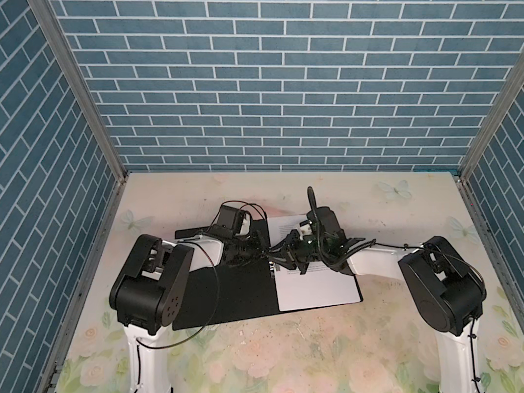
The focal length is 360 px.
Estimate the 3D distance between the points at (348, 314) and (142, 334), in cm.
53.4
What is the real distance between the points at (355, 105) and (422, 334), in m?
0.655
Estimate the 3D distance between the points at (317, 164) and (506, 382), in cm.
80.2
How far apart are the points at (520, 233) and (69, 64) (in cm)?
129.8
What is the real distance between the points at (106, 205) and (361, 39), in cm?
93.5
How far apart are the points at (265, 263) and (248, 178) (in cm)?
36.5
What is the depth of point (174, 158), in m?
1.243
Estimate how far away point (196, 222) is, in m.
1.102
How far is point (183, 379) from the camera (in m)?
0.817
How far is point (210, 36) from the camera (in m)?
0.919
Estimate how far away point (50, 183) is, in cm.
89.9
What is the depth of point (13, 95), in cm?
78.0
